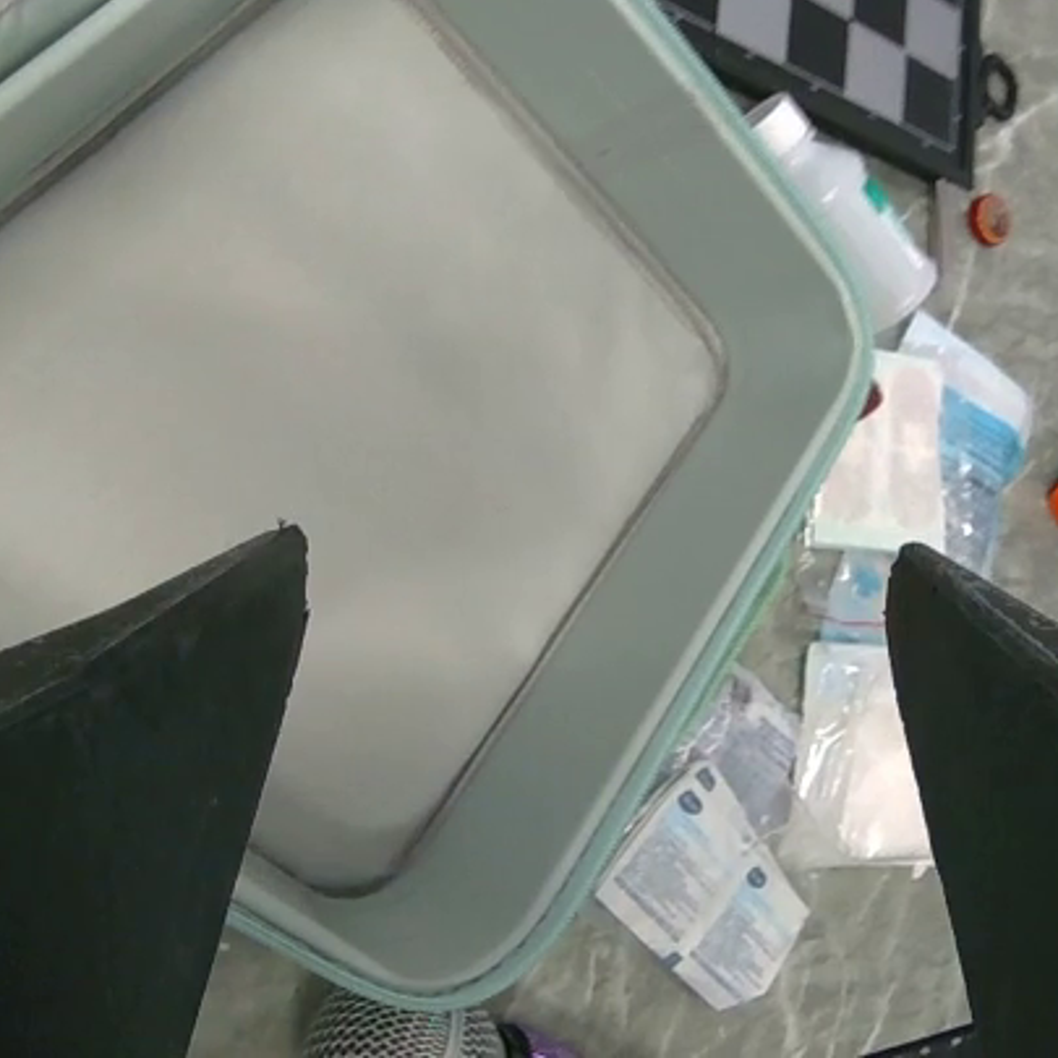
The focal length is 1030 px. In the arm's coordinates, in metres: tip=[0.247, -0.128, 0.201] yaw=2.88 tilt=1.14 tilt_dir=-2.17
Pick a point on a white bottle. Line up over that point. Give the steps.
White bottle: at (894, 272)
Spot straight below the gripper: (248, 571)
Offset right in the image ≈ 0.233 m
Offset up in the image ≈ 0.122 m
Image right, in the arm's axes = (cos(yaw), sin(yaw)) = (cos(2.88), sin(2.88)) = (-0.966, 0.259)
Image up, in the arm's axes = (-sin(yaw), cos(yaw)) = (-0.259, -0.966)
Move = offset right · image right + offset up · image up = 0.233 · (-0.966, 0.259) + 0.122 · (-0.259, -0.966) = (-0.257, -0.058) m
Goal = tip + move = (0.247, -0.128) + (-0.257, -0.058) = (-0.010, -0.186) m
Length of the move = √((-0.257)² + (-0.058)²) = 0.263 m
Lined up to begin with (within 0.02 m)? 0.263 ≥ 0.02, so no
